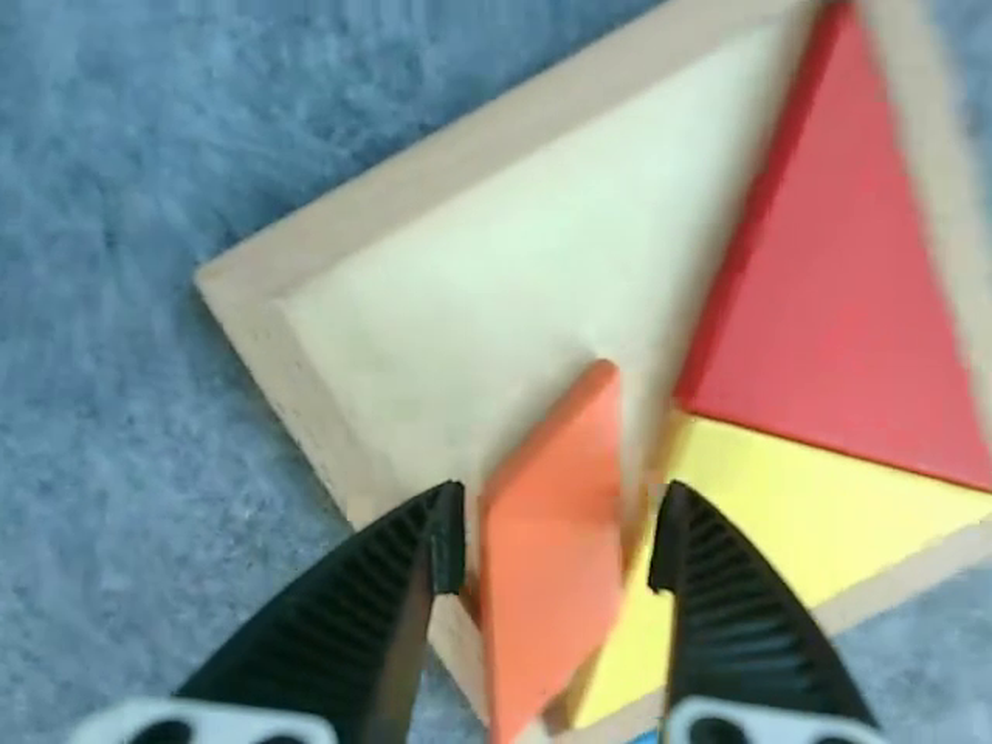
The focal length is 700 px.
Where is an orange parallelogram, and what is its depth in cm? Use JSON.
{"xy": [543, 622], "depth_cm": 13.2}
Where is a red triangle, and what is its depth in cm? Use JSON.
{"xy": [837, 310], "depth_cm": 12.4}
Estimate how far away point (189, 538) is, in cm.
13.2
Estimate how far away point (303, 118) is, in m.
0.115
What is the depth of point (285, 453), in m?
0.130
